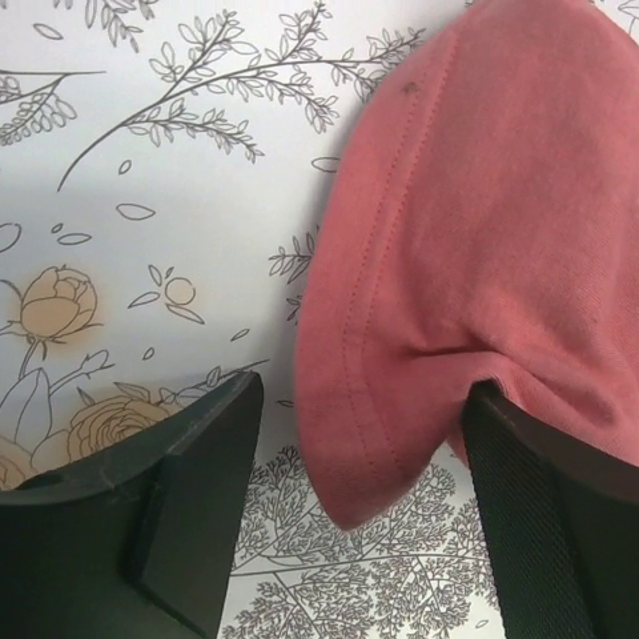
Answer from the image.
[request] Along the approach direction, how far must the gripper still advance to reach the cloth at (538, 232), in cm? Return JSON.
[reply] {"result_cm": 1.7}
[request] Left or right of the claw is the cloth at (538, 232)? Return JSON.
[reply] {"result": "right"}
